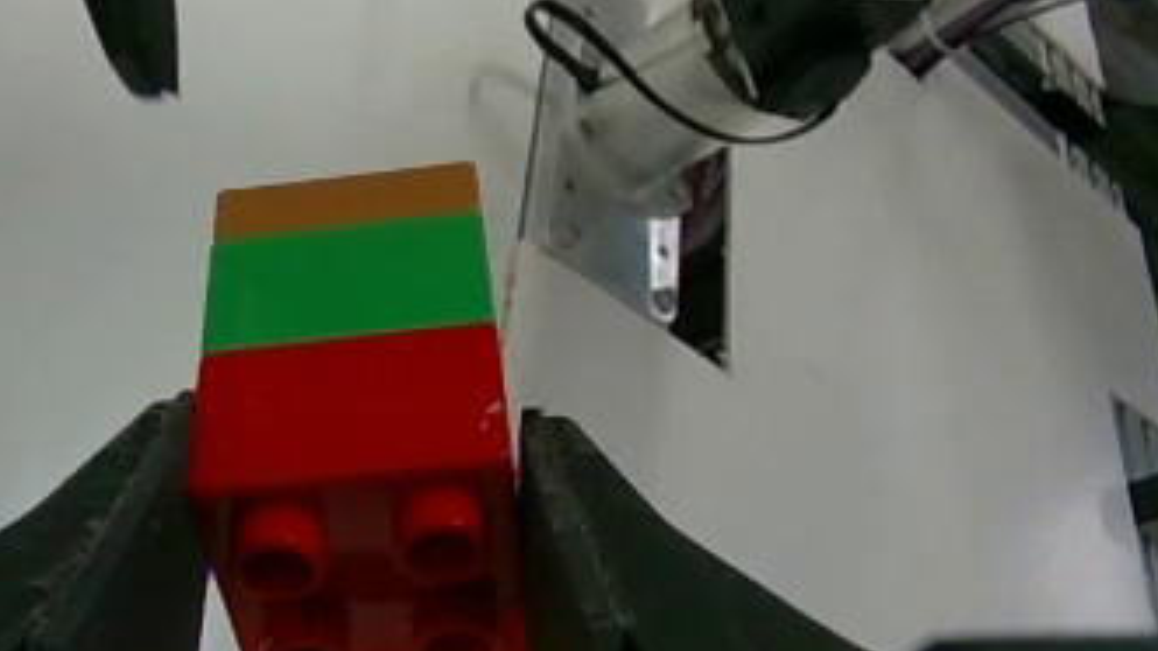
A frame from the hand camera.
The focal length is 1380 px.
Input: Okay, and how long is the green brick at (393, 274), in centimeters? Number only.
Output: 3.1
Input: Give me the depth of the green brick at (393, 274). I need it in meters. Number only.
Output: 0.152
